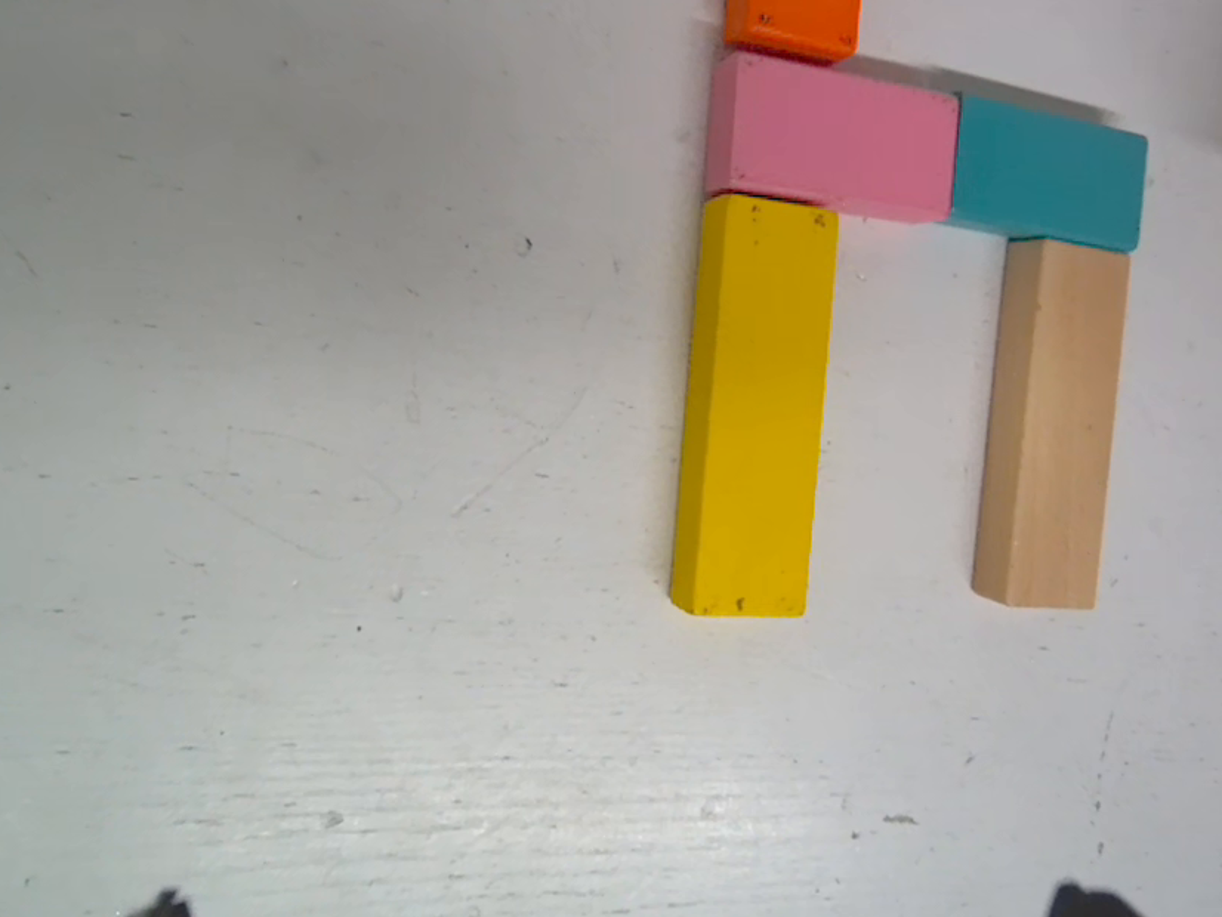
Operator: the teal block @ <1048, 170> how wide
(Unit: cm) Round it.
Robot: Approx. 3 cm
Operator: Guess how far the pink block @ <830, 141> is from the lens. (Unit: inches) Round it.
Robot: Approx. 9 in
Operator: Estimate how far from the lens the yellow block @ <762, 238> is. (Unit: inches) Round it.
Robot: Approx. 9 in
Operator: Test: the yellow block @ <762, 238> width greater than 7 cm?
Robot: No
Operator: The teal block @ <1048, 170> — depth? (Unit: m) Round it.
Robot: Approx. 0.25 m
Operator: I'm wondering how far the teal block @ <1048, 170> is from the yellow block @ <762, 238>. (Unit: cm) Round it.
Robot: Approx. 8 cm
